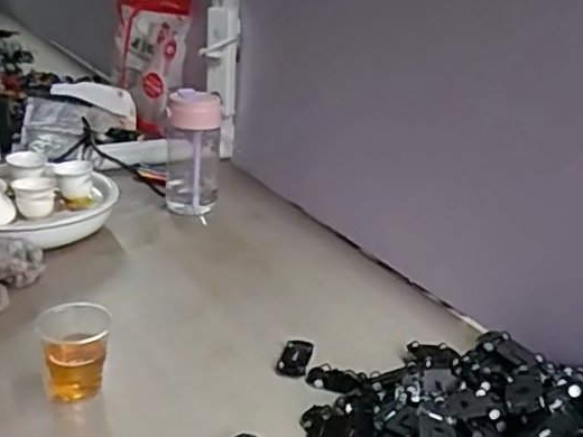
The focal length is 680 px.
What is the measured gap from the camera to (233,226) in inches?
40.54

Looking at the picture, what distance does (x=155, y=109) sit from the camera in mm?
1315

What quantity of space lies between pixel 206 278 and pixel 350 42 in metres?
0.657

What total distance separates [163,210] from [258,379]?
0.440m

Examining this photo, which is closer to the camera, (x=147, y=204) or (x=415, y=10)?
(x=147, y=204)

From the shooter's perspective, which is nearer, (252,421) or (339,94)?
(252,421)

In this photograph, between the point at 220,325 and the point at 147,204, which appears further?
the point at 147,204

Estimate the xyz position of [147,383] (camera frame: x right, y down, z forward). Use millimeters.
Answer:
(-140, 161, 669)

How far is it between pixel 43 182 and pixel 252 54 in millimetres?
556

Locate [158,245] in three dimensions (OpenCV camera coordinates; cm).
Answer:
(-18.1, 3.7, 93.6)

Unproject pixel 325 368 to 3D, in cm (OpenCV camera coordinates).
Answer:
(3.5, 15.4, 70.1)

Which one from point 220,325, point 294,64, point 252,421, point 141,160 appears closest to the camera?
point 252,421

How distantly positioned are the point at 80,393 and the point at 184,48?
2.725 feet

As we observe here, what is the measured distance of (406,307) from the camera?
2.664ft

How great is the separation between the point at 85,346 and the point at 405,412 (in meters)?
0.297

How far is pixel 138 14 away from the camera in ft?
4.299

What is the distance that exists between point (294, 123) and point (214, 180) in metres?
0.382

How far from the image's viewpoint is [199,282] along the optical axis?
84.8cm

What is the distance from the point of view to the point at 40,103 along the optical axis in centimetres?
125.1

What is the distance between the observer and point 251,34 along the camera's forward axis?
1.275 m

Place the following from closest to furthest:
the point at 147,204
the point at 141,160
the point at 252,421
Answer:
the point at 252,421 < the point at 147,204 < the point at 141,160

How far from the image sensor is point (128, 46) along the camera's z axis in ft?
4.597

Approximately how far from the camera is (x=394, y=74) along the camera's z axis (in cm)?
135.2
